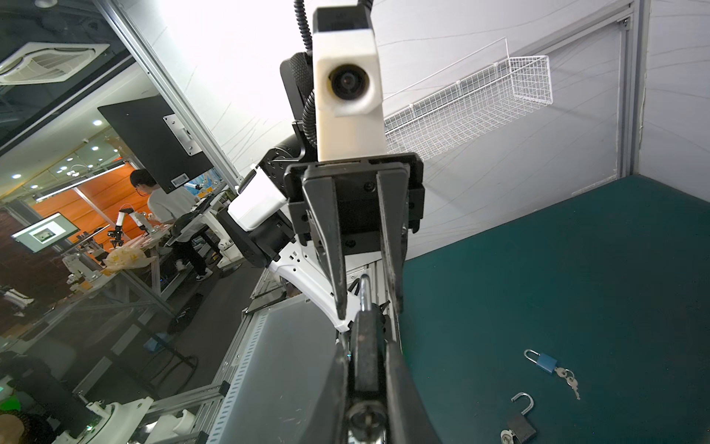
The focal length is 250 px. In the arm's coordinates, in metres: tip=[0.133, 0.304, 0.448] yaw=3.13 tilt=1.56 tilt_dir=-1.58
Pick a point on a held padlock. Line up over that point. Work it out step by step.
Held padlock: pixel (365, 357)
Going straight down, the gripper lands at: (365, 356)
Gap right in the picture: about 0.003 m
Gap up in the picture: about -0.006 m
Picture right, in the arm's axes = (cos(yaw), sin(yaw)) = (cos(3.13), sin(3.13)) = (-1.000, 0.012)
Picture up, in the arm's axes = (-sin(yaw), cos(yaw)) = (-0.012, -1.000)
Move = gap right * picture right + gap up * picture up = 0.003 * (-1.000, 0.012) + (-0.006) * (-0.012, -1.000) = (-0.003, 0.006) m
Goal = tip + move = (0.133, 0.304) + (-0.003, 0.006) = (0.130, 0.310) m
Length of the move = sqrt((-0.003)^2 + 0.006^2) = 0.007 m
Lined up before the move (within 0.02 m)? 0.007 < 0.02, so yes
